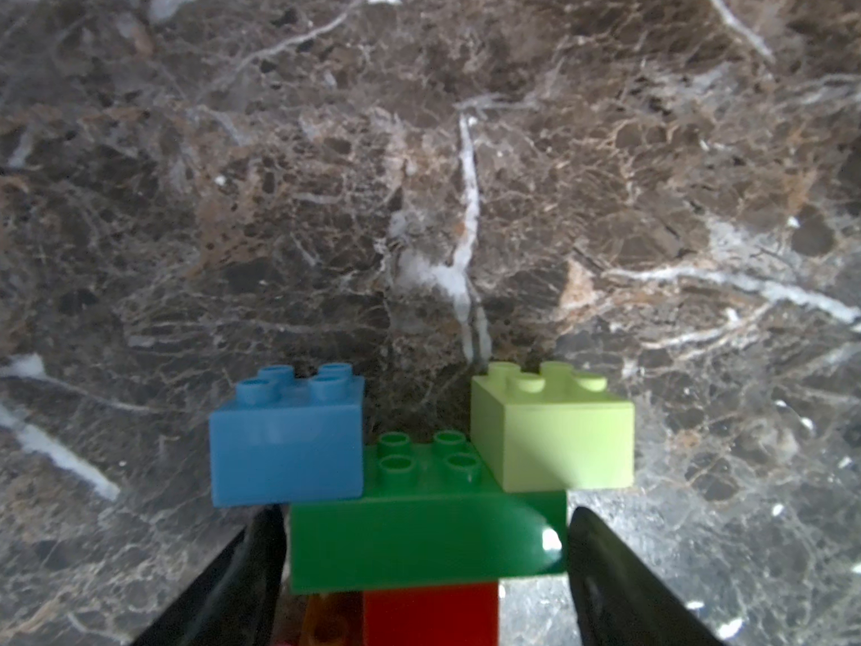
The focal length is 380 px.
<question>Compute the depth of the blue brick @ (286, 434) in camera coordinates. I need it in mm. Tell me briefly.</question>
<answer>Relative to the camera, the blue brick @ (286, 434) sits at a depth of 79 millimetres.</answer>
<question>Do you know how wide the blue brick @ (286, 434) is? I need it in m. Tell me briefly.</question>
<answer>The estimated width of the blue brick @ (286, 434) is 0.032 metres.</answer>
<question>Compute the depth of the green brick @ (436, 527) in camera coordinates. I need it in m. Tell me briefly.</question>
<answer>The green brick @ (436, 527) sits 0.081 metres from the camera.</answer>
